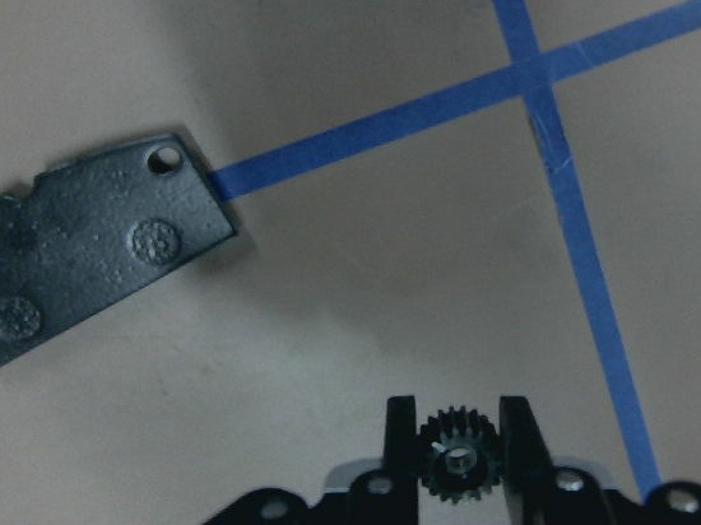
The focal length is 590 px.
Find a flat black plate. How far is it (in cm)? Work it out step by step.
Pixel: (102, 240)
Edge pixels: (48, 170), (120, 299)
Size in pixels = √((120 − 48)² + (299 − 170)²) = 148 px
Actual size ≈ 4.0 cm
Depth = focal length × actual size / size in pixels = 590 × 4.0 / 148 = 15.9 cm
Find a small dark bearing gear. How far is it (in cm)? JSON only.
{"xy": [459, 474], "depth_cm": 15.6}
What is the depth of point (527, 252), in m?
0.20
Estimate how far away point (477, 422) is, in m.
0.16
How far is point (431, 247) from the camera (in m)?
0.19
